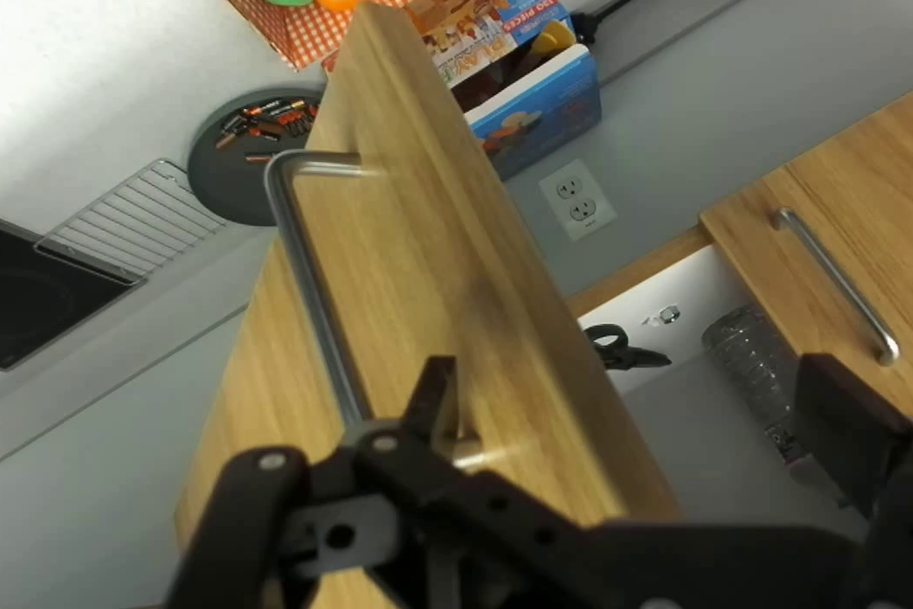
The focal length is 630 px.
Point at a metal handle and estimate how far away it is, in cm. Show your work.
Location: (787, 221)
Edge pixels: (778, 208), (895, 359)
Size in pixels = √((895 − 778)² + (359 − 208)²) = 191 px
Actual size ≈ 10.5 cm
Distance = focal length × actual size ÷ size in pixels = 630 × 10.5 ÷ 191 = 34.6 cm
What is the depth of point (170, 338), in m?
1.07
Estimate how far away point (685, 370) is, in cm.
64.8
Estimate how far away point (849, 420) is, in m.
0.13
